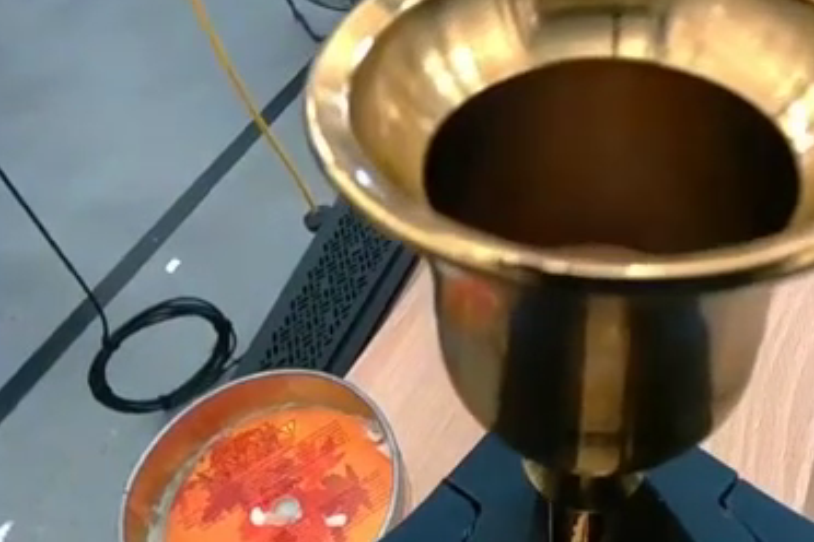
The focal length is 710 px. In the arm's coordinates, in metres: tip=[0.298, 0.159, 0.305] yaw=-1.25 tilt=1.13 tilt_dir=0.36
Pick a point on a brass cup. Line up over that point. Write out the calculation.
Brass cup: pixel (633, 175)
Going straight down, the gripper lands at: (561, 415)
Error right in the picture ≈ 0.009 m
Error up in the picture ≈ 0.005 m
Picture right, in the arm's axes = (cos(yaw), sin(yaw)) = (cos(-1.25), sin(-1.25)) = (0.315, -0.949)
Picture up, in the arm's axes = (-sin(yaw), cos(yaw)) = (0.949, 0.315)
Move = error right × picture right + error up × picture up = 0.009 × (0.315, -0.949) + 0.005 × (0.949, 0.315) = (0.008, -0.007) m
New position = tip + move = (0.298, 0.159) + (0.008, -0.007) = (0.306, 0.152) m
Distance to move = √(0.008² + (-0.007)²) = 0.011 m
Already lined up (within 0.02 m)? 0.011 < 0.02, so yes
